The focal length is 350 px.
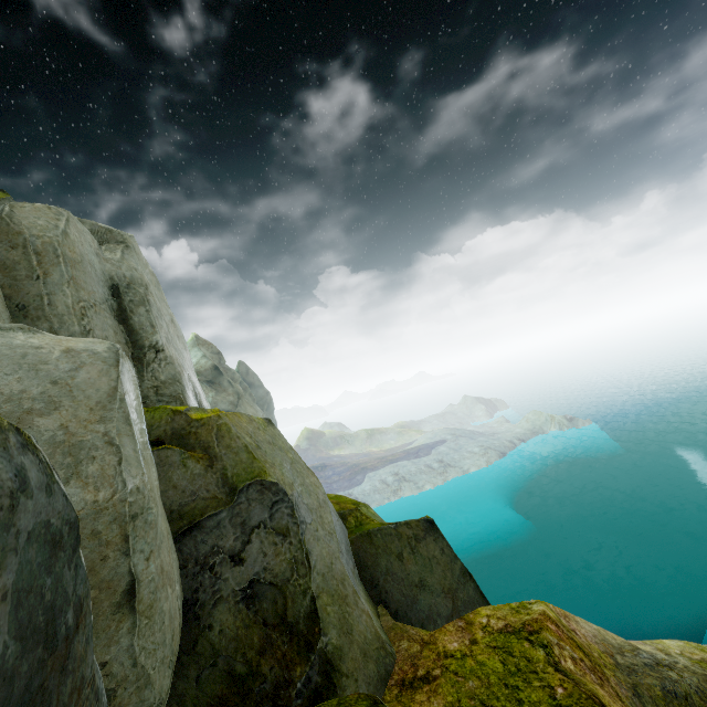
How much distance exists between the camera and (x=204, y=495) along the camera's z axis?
7.70 meters

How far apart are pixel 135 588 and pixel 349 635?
5.34 meters

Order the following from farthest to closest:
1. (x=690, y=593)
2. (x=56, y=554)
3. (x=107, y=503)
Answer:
(x=690, y=593) → (x=107, y=503) → (x=56, y=554)

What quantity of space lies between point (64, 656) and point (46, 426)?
383cm

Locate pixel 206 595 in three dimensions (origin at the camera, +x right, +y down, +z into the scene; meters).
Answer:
(-2.90, 4.76, 6.95)

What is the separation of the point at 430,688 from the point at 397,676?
789mm

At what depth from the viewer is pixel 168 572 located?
490 centimetres

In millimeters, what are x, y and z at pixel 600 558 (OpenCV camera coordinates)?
(27697, 22988, 39656)

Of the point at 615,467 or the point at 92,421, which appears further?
the point at 615,467

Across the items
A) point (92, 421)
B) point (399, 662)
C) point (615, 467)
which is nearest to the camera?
point (92, 421)

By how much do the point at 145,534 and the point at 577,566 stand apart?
154 feet

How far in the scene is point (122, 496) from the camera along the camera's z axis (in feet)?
13.1

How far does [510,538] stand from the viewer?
38469 mm

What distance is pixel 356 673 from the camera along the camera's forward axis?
6.91m

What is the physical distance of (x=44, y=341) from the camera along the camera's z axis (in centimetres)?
469

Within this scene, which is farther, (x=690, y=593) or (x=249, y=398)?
(x=249, y=398)

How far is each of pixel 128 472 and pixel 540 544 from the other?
4546cm

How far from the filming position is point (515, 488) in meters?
51.0

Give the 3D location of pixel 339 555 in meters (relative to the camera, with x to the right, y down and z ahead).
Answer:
(-0.36, 5.24, 9.20)

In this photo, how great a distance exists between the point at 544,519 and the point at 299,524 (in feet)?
170

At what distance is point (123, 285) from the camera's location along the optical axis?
38.4ft

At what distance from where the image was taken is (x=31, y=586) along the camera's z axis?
3.08 ft
